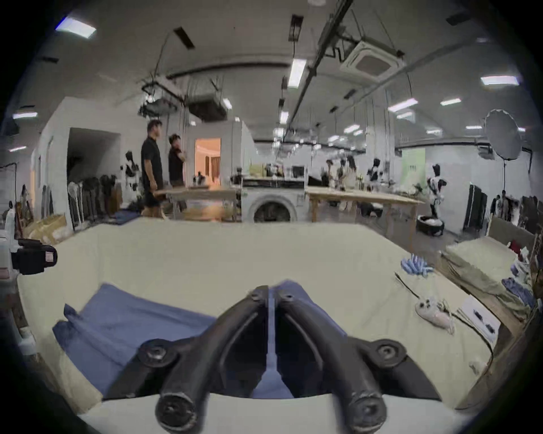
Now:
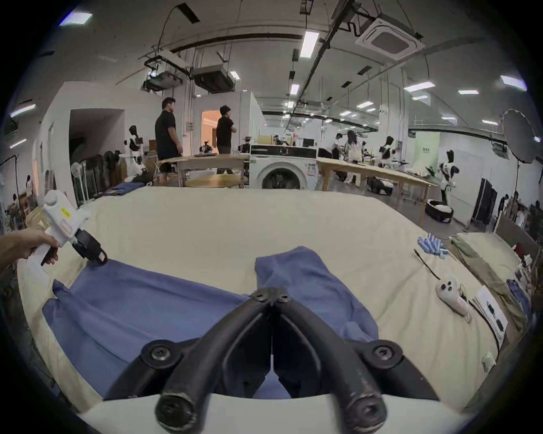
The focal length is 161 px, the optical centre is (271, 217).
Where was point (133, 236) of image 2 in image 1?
[136, 268]
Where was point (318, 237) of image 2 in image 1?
[303, 269]
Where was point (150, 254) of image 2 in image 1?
[154, 286]
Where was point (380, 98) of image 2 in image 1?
[366, 120]
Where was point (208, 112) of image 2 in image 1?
[202, 140]
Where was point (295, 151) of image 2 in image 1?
[284, 184]
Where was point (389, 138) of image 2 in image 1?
[376, 160]
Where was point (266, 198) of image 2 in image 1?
[257, 231]
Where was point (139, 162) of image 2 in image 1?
[134, 188]
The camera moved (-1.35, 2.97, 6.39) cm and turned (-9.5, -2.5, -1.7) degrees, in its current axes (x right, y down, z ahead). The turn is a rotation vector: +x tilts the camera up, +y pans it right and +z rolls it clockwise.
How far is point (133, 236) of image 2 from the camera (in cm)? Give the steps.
In image 1: (136, 268)
Lens distortion: too large to triangulate
Depth ≈ 38.6 cm
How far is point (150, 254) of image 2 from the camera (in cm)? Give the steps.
In image 1: (154, 286)
Lens distortion: too large to triangulate
Depth ≈ 33.1 cm
